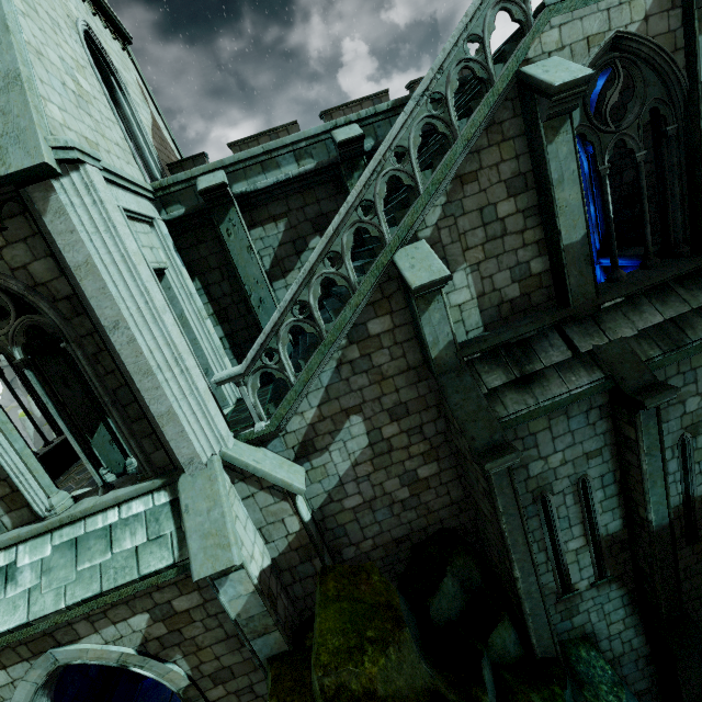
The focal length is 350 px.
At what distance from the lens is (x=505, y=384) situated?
691cm

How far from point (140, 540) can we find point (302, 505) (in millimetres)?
2966

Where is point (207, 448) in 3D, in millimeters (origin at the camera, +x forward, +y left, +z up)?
(6395, 2608, -1768)

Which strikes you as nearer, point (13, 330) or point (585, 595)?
point (13, 330)

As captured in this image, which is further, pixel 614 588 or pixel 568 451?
pixel 614 588

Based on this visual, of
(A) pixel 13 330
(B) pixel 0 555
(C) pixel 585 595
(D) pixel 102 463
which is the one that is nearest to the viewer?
(A) pixel 13 330

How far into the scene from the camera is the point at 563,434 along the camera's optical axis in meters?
7.23

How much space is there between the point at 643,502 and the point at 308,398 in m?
7.29

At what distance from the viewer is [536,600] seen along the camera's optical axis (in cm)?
748

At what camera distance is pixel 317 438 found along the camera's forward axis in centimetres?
758

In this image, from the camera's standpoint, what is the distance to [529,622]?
24.8 feet

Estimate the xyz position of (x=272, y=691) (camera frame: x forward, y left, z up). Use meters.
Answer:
(5.99, 1.34, -5.81)

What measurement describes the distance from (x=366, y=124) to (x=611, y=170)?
7017mm

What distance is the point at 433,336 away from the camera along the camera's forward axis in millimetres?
6949

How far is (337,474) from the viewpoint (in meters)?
7.86

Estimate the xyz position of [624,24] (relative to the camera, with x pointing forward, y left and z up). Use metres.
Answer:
(6.30, -4.92, 5.86)

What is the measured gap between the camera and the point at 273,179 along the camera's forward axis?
8.31 metres

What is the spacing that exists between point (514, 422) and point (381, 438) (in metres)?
2.75

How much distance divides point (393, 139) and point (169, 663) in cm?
1062

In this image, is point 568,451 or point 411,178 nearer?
point 411,178

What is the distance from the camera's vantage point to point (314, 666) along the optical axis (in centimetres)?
552

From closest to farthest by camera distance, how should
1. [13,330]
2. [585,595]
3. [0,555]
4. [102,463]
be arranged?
[13,330] → [0,555] → [585,595] → [102,463]

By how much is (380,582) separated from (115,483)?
5.43 metres
